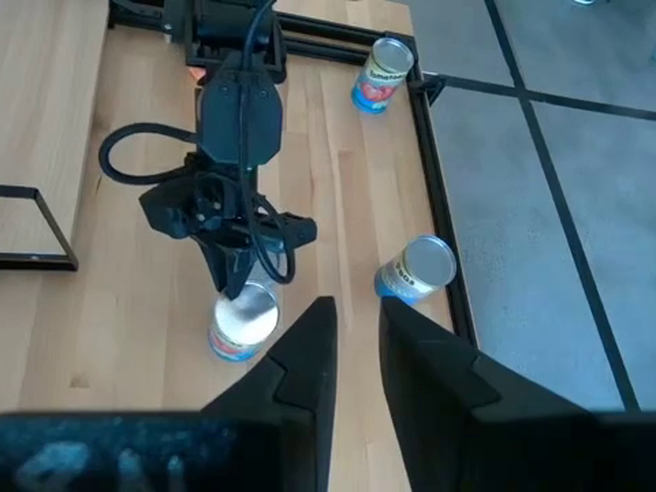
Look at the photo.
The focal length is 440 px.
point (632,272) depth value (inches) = 79.9
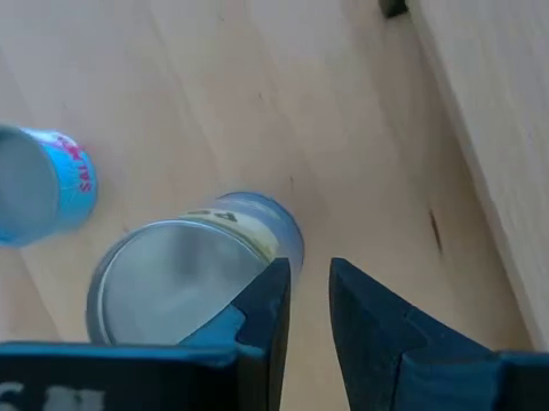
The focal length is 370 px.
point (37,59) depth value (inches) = 8.5
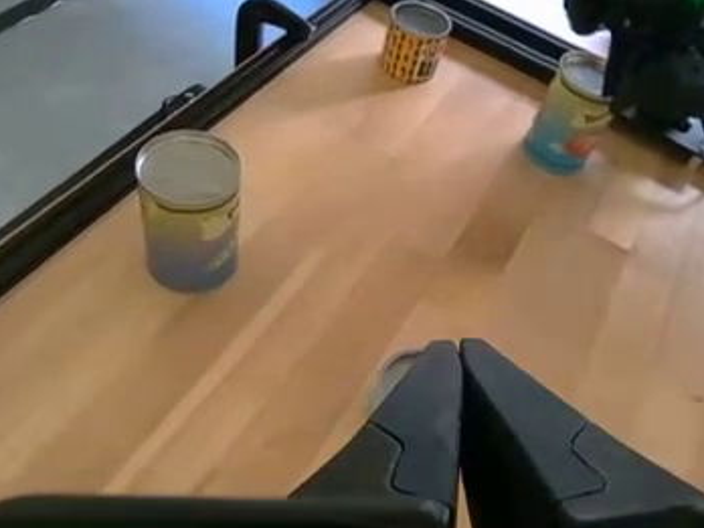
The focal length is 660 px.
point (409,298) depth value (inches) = 20.6
